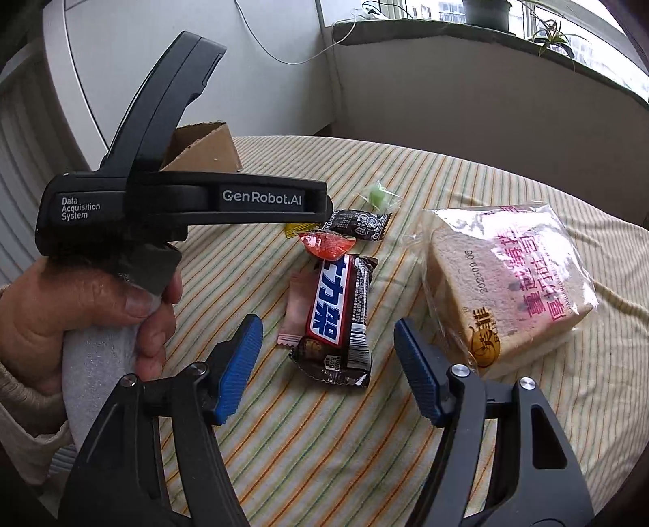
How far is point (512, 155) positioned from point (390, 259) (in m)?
0.599

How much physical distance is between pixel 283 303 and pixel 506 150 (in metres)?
0.658

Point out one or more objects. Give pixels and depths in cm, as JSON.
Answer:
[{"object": "pink packet", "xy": [298, 310], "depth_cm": 13.8}, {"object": "chocolate bar", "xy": [338, 314], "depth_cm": 11.9}, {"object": "black packet", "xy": [357, 222], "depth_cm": 17.3}, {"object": "red jelly", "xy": [326, 243], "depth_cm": 14.6}]

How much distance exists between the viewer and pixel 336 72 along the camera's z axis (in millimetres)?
577

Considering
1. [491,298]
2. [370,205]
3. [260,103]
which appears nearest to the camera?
[491,298]

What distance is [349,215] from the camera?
0.179 meters

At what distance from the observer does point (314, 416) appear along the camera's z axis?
10.2cm

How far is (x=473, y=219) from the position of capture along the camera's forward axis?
11.5 cm

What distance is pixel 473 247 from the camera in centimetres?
10.5

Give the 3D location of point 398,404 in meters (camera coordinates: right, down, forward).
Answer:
(0.034, 0.070, 0.099)

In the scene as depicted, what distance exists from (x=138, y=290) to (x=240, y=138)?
350 millimetres

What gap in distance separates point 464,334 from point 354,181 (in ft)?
0.564

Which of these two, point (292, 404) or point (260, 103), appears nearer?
point (292, 404)

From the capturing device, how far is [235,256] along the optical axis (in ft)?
0.598

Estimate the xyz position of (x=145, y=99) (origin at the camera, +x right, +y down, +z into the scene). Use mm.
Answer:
(-66, -57, 60)

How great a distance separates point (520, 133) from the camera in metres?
0.419

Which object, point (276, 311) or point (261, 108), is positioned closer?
point (276, 311)

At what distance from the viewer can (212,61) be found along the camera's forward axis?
7.7cm
